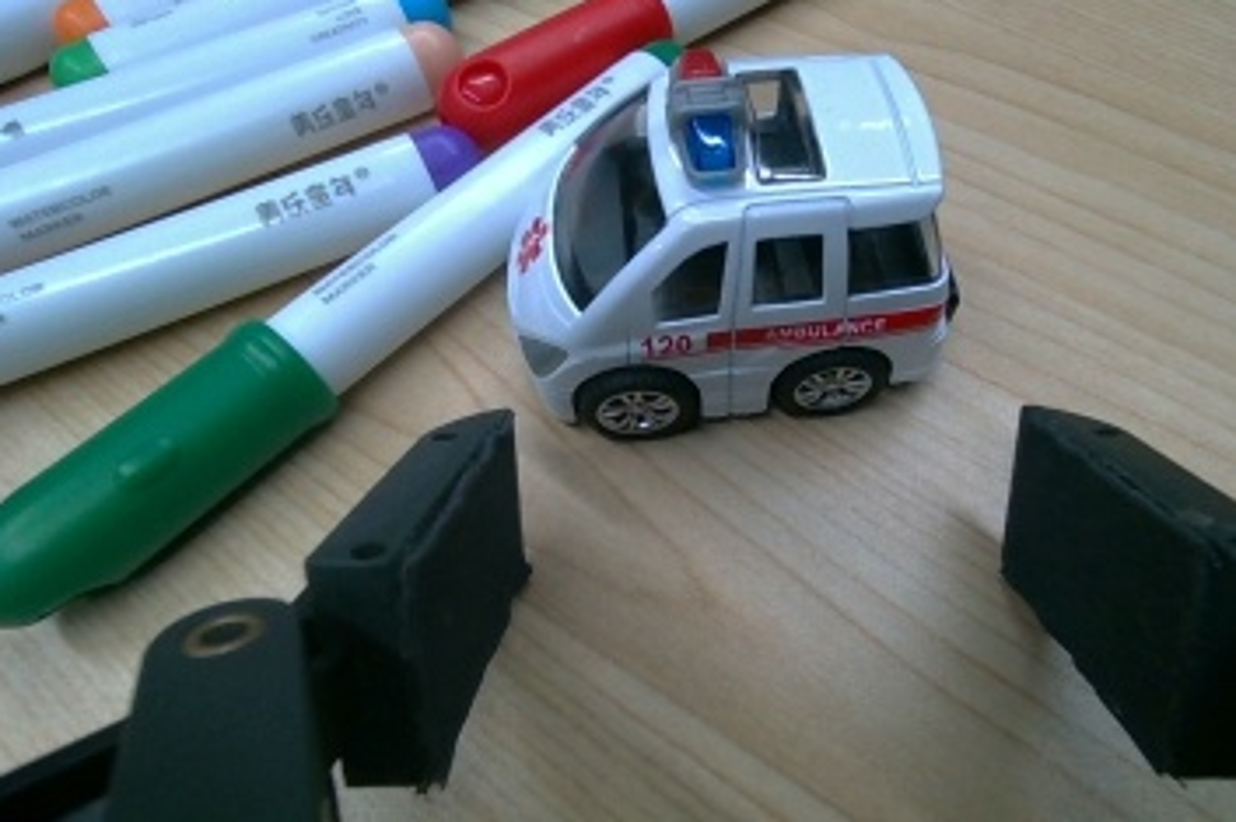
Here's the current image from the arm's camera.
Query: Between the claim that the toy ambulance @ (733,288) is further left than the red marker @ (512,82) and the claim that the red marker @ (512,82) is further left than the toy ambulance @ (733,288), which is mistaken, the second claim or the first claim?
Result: The first claim
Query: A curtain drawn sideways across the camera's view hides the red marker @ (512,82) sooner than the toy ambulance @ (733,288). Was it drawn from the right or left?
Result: Left
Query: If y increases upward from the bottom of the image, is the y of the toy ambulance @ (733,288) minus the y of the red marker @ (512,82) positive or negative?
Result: Negative
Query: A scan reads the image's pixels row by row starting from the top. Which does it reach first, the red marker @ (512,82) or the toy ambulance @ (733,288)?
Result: The red marker
